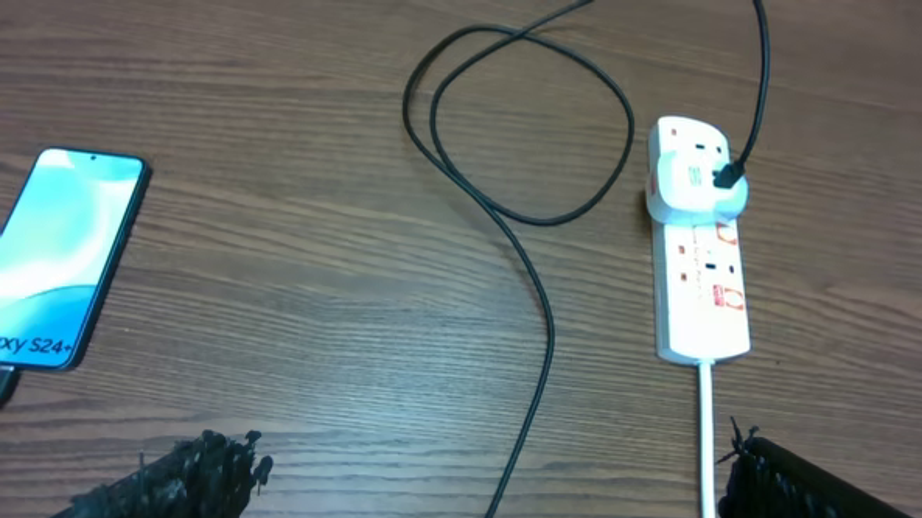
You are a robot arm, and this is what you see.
Looking down the gripper's axis, the fingertips are behind the phone by 25.7cm.
Compared with the fingertips, the phone sits off to the side by 29.9cm to the left.
